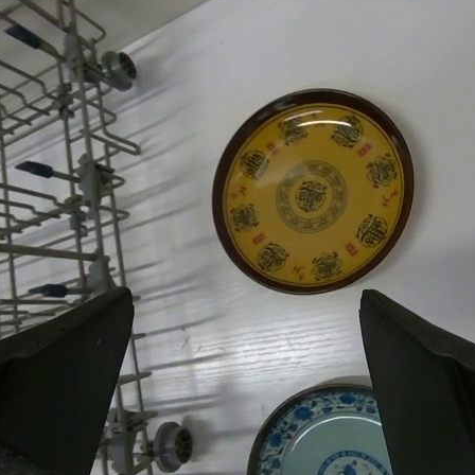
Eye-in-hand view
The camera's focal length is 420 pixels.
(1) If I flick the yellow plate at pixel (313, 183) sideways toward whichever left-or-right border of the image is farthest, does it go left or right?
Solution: left
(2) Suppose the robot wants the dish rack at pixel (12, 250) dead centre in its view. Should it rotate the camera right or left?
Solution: left
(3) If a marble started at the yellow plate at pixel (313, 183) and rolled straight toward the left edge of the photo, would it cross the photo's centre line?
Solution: yes
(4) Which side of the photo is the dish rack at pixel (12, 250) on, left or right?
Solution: left
